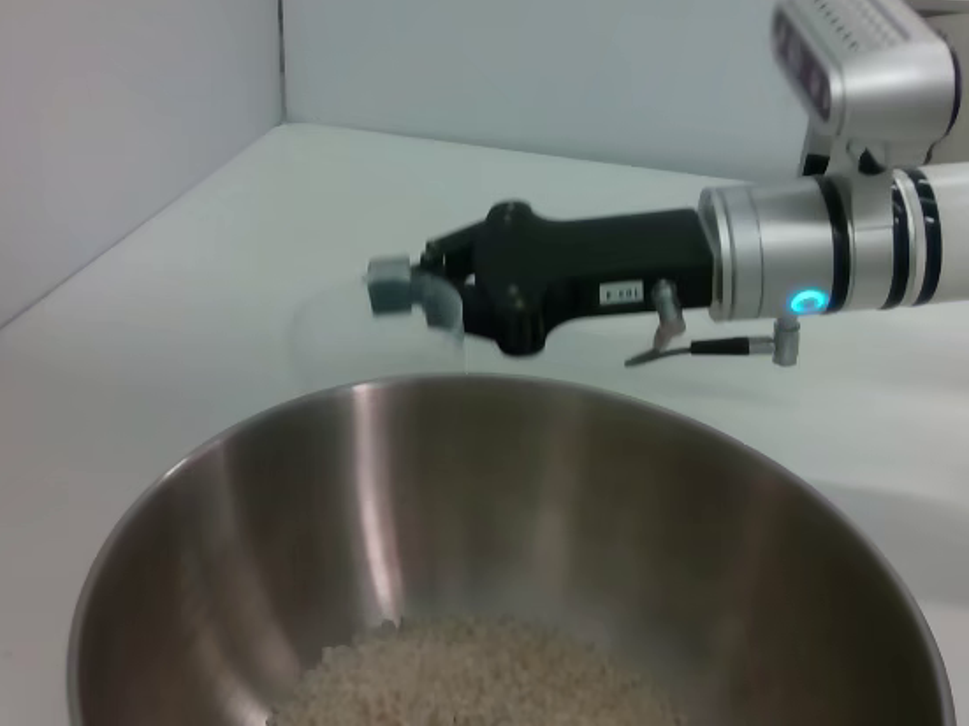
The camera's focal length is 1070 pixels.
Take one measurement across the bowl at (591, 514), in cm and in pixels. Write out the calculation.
Physical span ≈ 21.8 cm
Edge pixels: (102, 551), (874, 551)
Span in pixels = 874 − 102 = 772 px
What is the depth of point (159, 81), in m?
0.671
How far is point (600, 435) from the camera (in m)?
0.378
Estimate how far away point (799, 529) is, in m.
0.331
